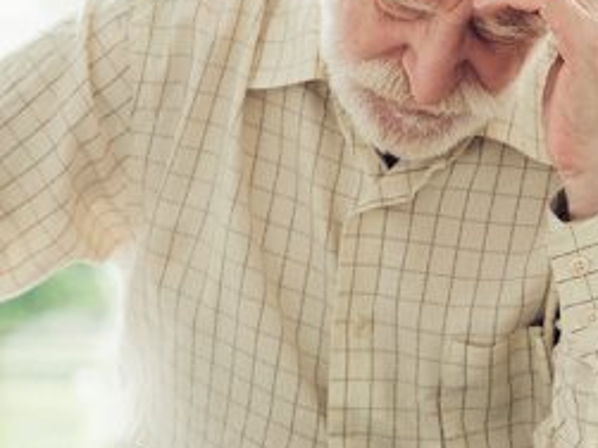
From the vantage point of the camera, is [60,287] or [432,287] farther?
[60,287]

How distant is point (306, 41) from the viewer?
1558mm

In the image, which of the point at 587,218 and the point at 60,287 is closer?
the point at 587,218

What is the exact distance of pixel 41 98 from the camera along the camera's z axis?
1.58 metres

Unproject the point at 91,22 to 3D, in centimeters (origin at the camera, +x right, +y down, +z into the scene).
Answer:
(-20, -19, 161)

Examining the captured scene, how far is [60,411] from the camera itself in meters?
3.38

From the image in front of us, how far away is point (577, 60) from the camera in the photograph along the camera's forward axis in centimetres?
133

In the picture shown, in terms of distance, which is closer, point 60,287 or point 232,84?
point 232,84

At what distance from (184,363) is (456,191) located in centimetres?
31

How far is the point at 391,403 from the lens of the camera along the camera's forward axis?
153cm

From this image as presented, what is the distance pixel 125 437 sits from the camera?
1699 millimetres

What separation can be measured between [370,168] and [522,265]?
0.16 m

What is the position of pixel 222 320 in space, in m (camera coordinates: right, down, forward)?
(-0.07, 0.09, 1.57)

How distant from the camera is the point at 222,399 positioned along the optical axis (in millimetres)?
1579

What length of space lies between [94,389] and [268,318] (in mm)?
1871

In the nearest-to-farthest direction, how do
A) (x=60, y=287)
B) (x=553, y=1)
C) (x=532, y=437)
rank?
(x=553, y=1) → (x=532, y=437) → (x=60, y=287)

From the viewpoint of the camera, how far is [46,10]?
3.18 metres

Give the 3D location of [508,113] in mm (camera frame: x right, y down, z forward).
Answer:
(186, -98, 1489)

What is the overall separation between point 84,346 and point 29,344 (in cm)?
11

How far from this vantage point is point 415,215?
152 cm

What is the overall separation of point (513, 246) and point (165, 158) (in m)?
0.34

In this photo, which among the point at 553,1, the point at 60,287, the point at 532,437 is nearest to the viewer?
the point at 553,1

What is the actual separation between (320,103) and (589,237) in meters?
0.34
